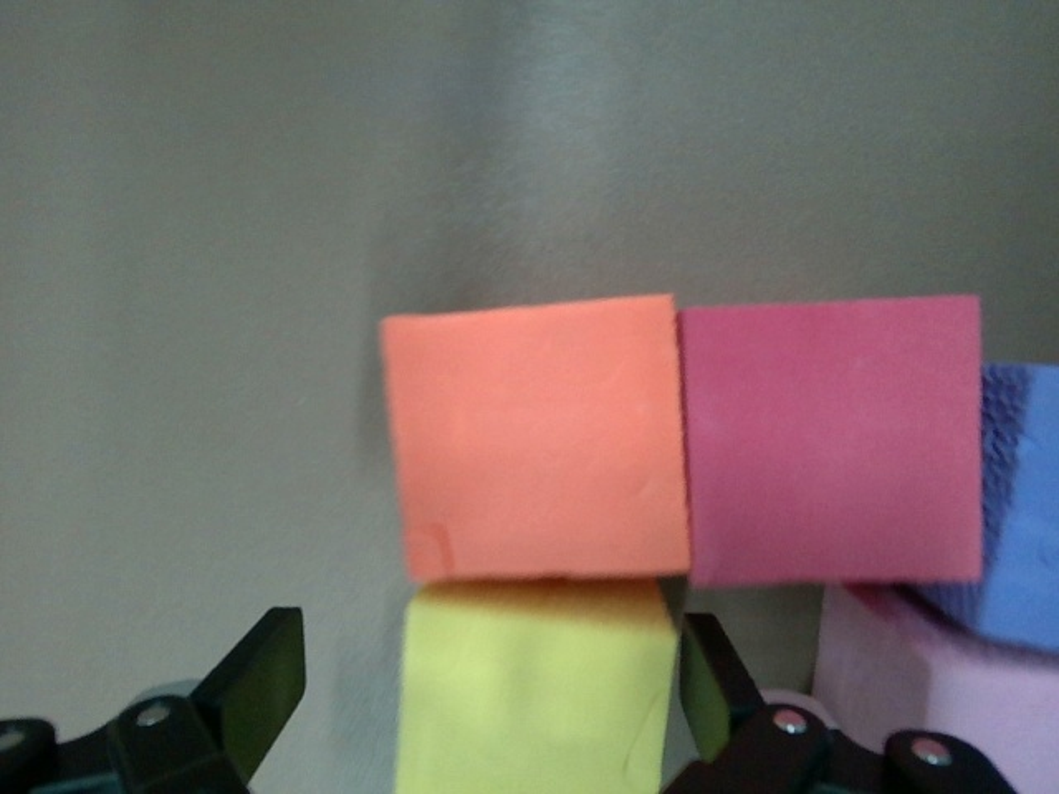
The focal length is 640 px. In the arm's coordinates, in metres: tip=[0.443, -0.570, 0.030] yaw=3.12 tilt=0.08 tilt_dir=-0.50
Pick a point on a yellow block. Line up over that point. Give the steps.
Yellow block: at (535, 693)
Going straight down, the gripper lands at: (494, 646)
Error right in the image ≈ 0.013 m
Error up in the image ≈ 0.001 m
Image right, in the arm's axes = (cos(yaw), sin(yaw)) = (cos(3.12), sin(3.12)) = (-1.000, 0.022)
Image up, in the arm's axes = (-sin(yaw), cos(yaw)) = (-0.022, -1.000)
Move = error right × image right + error up × image up = 0.013 × (-1.000, 0.022) + 0.001 × (-0.022, -1.000) = (-0.013, -0.001) m
Target = tip + move = (0.443, -0.570) + (-0.013, -0.001) = (0.430, -0.571) m
Length of the move = √((-0.013)² + (-0.001)²) = 0.013 m
Lined up before the move (within 0.02 m)? 0.013 < 0.02, so yes
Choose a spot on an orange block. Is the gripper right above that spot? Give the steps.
Orange block: at (538, 429)
Going straight down, the gripper lands at: (494, 646)
Error right in the image ≈ 0.014 m
Error up in the image ≈ 0.058 m
Image right, in the arm's axes = (cos(yaw), sin(yaw)) = (cos(3.12), sin(3.12)) = (-1.000, 0.022)
Image up, in the arm's axes = (-sin(yaw), cos(yaw)) = (-0.022, -1.000)
Move = error right × image right + error up × image up = 0.014 × (-1.000, 0.022) + 0.058 × (-0.022, -1.000) = (-0.015, -0.058) m
Target = tip + move = (0.443, -0.570) + (-0.015, -0.058) = (0.428, -0.628) m
Length of the move = √((-0.015)² + (-0.058)²) = 0.060 m
Lined up (within 0.02 m)? 0.060 ≥ 0.02, so no
